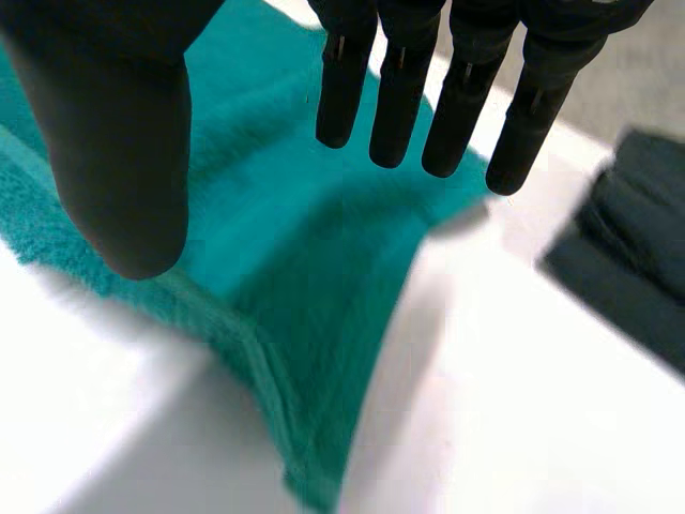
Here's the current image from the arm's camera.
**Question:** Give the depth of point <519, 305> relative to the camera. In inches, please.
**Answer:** 9.9 inches.

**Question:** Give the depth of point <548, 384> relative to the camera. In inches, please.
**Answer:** 8.6 inches.

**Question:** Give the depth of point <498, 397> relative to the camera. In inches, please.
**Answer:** 8.2 inches.

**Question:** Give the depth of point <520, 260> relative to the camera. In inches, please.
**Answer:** 11.3 inches.

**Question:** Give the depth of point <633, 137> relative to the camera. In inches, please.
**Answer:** 14.2 inches.

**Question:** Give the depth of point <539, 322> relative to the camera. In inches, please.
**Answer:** 9.7 inches.

